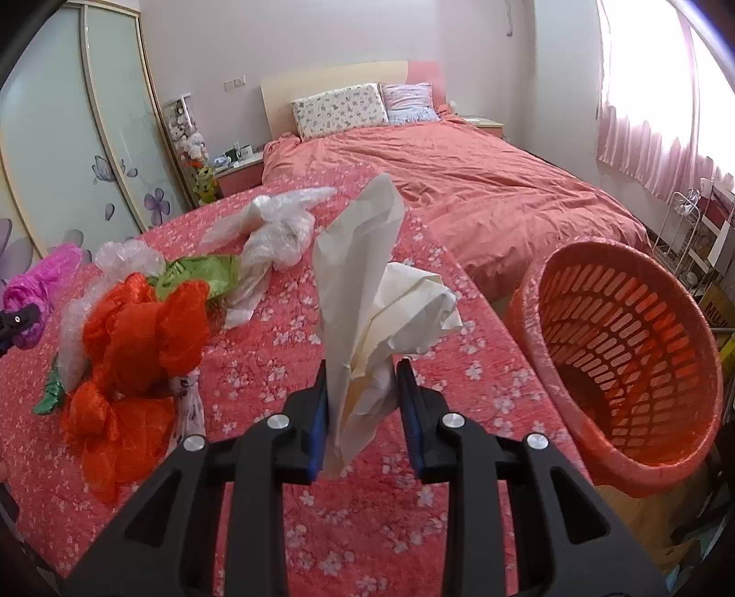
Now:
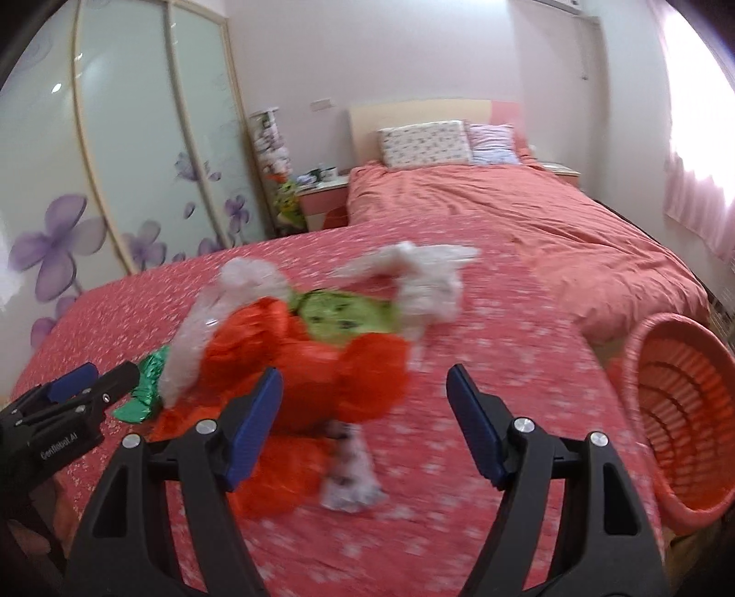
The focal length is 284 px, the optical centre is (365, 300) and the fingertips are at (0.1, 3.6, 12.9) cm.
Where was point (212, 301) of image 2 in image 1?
[92, 286]
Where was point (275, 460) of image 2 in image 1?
[130, 423]
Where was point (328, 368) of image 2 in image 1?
[148, 323]
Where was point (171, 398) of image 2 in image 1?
[67, 383]
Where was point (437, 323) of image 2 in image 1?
[281, 269]
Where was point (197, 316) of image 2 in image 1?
[79, 302]
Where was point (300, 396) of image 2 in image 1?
[131, 353]
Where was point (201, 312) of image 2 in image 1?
[81, 298]
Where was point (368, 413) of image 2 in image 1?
[180, 361]
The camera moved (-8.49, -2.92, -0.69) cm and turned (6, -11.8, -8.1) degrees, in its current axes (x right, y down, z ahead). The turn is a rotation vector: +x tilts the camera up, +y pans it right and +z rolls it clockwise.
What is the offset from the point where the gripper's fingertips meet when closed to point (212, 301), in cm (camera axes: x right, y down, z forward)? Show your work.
Same point in image 1: (92, 286)
Lens distortion: too large to triangulate
Estimated depth ≈ 25.4 cm
Right of the camera ≈ -15.4 cm
Down from the camera ≈ 0.0 cm
From the fingertips = (right, down, depth) - fingertips = (-15.4, 0.0, 25.4) - (0.1, 3.6, 12.9) = (-15.5, -3.6, 12.5) cm
Between the fingers? no
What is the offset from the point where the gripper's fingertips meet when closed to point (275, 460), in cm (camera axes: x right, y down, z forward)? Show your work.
Same point in image 1: (130, 423)
Lens distortion: too large to triangulate
Estimated depth ≈ 16.0 cm
Right of the camera ≈ -6.0 cm
Down from the camera ≈ 10.7 cm
From the fingertips = (right, down, depth) - fingertips = (-6.0, 10.7, 16.0) - (0.1, 3.6, 12.9) = (-6.1, 7.1, 3.1) cm
Between the fingers? no
